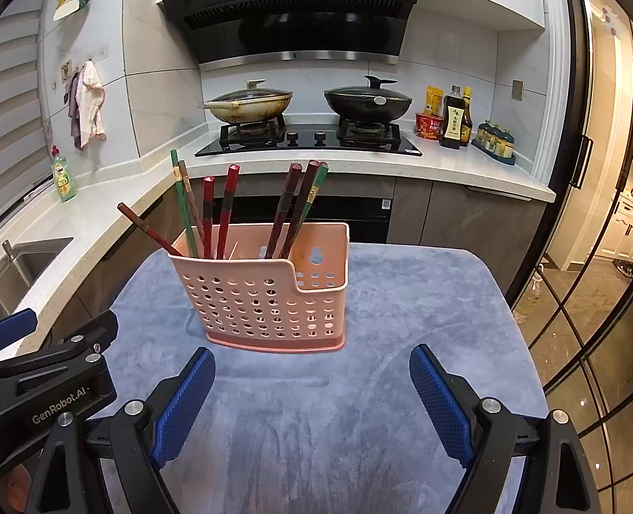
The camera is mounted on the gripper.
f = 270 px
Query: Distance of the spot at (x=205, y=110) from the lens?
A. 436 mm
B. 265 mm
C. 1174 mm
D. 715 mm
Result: C
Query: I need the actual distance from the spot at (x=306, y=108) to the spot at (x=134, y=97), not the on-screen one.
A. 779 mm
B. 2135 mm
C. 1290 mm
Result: A
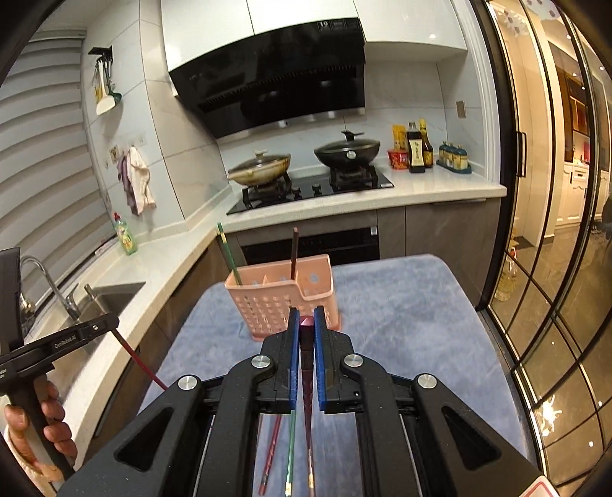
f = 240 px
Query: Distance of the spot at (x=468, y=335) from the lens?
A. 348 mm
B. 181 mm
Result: A
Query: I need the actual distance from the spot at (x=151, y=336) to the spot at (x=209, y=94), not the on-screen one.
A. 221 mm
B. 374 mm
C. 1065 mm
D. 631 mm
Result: C
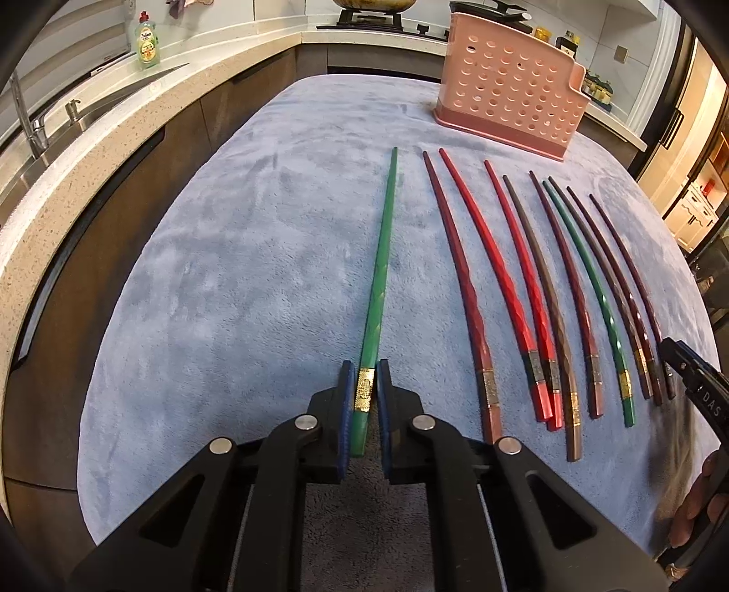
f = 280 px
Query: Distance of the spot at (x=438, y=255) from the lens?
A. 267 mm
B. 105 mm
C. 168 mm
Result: C
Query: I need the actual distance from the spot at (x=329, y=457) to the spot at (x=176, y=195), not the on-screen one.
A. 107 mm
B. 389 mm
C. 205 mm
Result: B
